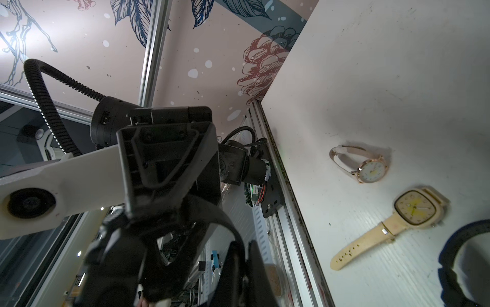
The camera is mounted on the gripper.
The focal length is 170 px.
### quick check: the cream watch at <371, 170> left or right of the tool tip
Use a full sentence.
In the photo, the cream watch at <371, 170> is found to the right of the gripper.

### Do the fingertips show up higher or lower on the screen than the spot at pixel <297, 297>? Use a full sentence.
In the image, the fingertips appear higher than the spot at pixel <297, 297>.

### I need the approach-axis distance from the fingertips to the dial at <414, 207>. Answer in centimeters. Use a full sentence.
Along the gripper's pointing direction, the dial at <414, 207> lies ahead of the fingertips by 7.1cm.

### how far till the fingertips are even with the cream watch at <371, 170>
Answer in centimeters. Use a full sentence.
The fingertips would draw even with the cream watch at <371, 170> after a forward move of 11.8cm.

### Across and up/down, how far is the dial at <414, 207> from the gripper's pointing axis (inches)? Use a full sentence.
The alignment correction needed for the dial at <414, 207> in the tool frame is 6.8in right and 1.5in down.

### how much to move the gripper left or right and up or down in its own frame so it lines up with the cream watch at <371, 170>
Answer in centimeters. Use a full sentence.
In the gripper's own frame, pointing the fingers straight at the cream watch at <371, 170> calls for a shift of 15.5cm right and 2.5cm down.

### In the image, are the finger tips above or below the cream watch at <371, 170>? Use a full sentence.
In the image, the finger tips are below the cream watch at <371, 170>.

